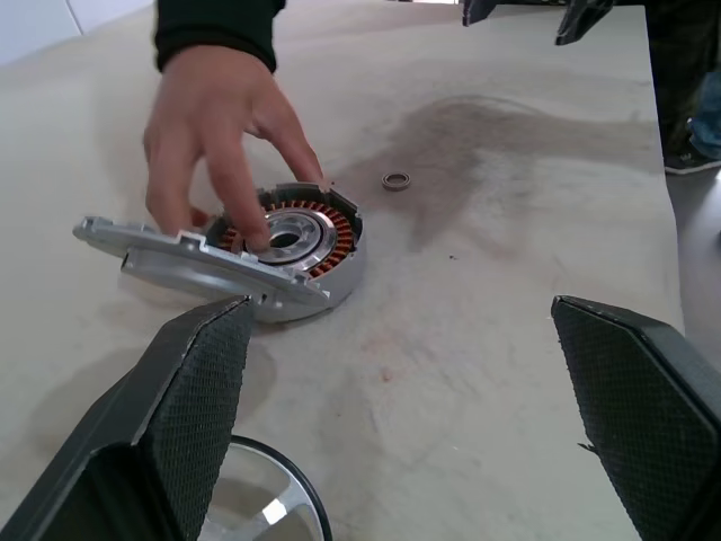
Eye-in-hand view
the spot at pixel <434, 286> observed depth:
23.7 cm
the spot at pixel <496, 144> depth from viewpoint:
33.7 cm
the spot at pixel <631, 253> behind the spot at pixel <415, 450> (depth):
7.0 cm
